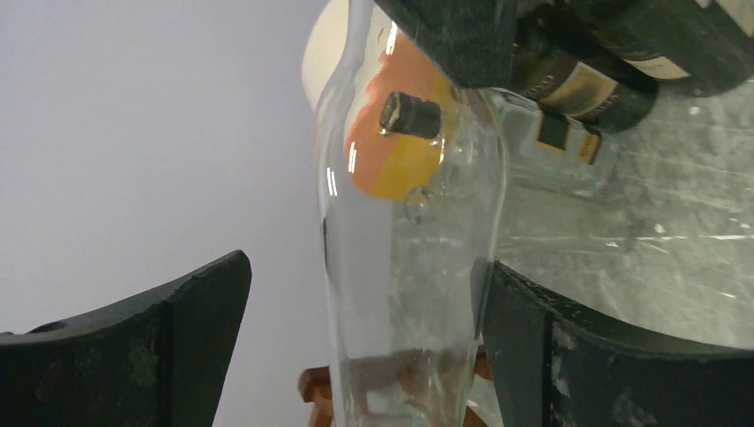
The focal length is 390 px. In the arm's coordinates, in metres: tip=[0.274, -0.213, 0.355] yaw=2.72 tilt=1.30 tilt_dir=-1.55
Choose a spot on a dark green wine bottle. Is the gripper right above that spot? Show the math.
Dark green wine bottle: pixel (572, 76)
Spot straight below the gripper: (698, 276)
Error right in the image ≈ -0.020 m
Error up in the image ≈ 0.154 m
Image right, in the arm's axes = (cos(yaw), sin(yaw)) = (cos(2.72), sin(2.72)) = (-0.912, 0.409)
Image up, in the arm's axes = (-sin(yaw), cos(yaw)) = (-0.409, -0.912)
Move = error right · image right + error up · image up = -0.020 · (-0.912, 0.409) + 0.154 · (-0.409, -0.912) = (-0.045, -0.149) m
New position = tip + move = (0.274, -0.213) + (-0.045, -0.149) = (0.229, -0.362) m
Length of the move = √((-0.045)² + (-0.149)²) = 0.156 m
Lined up (within 0.02 m)? 0.156 ≥ 0.02, so no
